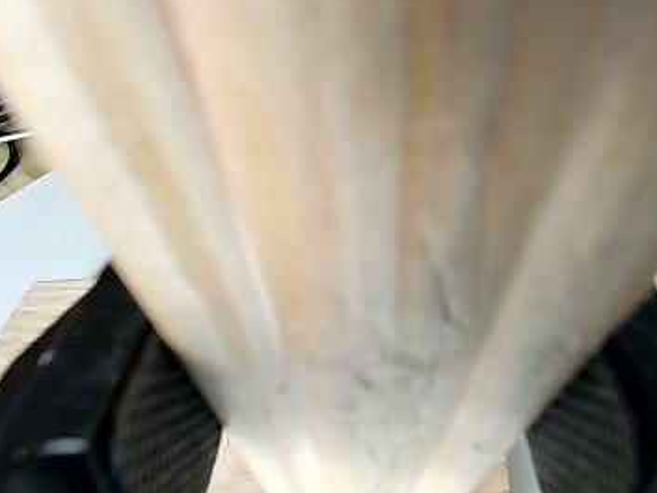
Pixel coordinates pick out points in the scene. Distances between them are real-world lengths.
1. Find the distance between pixel x=194, y=443 and pixel x=373, y=387.
I get 2.4 cm.
2. How far off is pixel x=160, y=75 from whoever took this picture?
It's 4.6 cm away.
3. Which is nearer to the camera, would you say: pixel x=298, y=477 or pixel x=38, y=201?
Pixel x=298, y=477 is nearer.
4. Let me know the depth of pixel x=373, y=387.
That's 6.5 cm.
